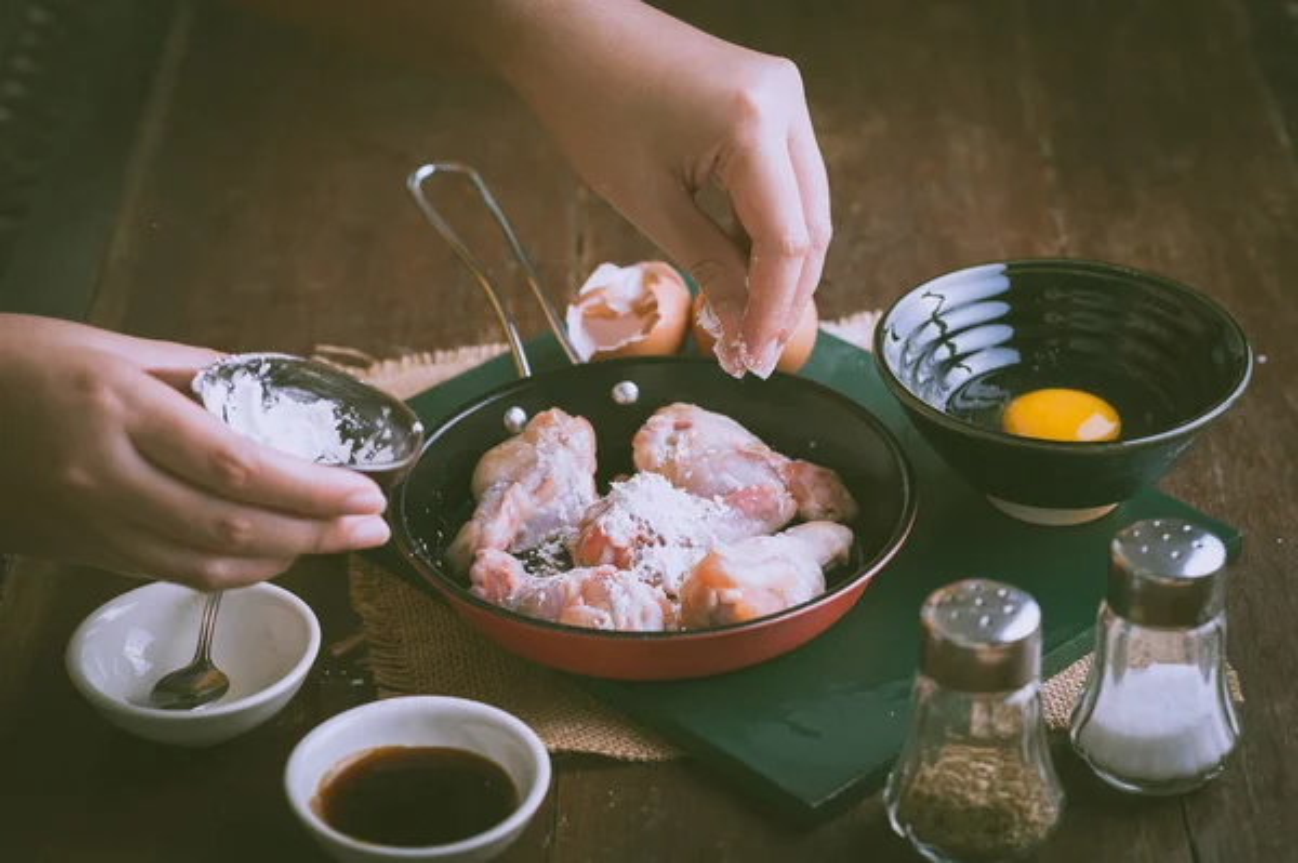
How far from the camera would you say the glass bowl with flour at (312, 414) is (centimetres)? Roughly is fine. ~81 centimetres.
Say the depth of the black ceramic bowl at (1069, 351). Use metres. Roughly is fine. ~0.94 metres.
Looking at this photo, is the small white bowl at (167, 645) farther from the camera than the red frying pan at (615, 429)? No.
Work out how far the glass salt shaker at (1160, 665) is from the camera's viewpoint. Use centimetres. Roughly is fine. ~76 centimetres.
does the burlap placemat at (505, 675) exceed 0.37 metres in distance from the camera Yes.
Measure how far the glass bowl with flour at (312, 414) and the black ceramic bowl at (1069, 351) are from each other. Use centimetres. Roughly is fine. ~29 centimetres.
